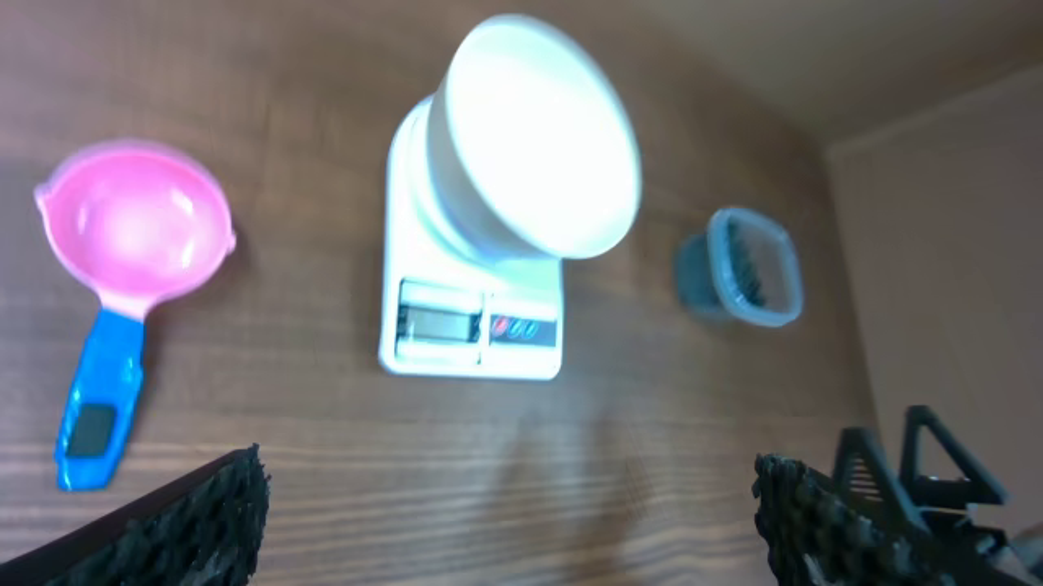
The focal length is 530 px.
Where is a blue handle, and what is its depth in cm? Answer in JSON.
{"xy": [106, 384], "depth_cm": 24.4}
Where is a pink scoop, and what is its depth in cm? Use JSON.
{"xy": [132, 202], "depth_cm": 27.4}
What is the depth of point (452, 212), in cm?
34.3
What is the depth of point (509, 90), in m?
0.360
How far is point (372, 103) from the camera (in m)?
0.393
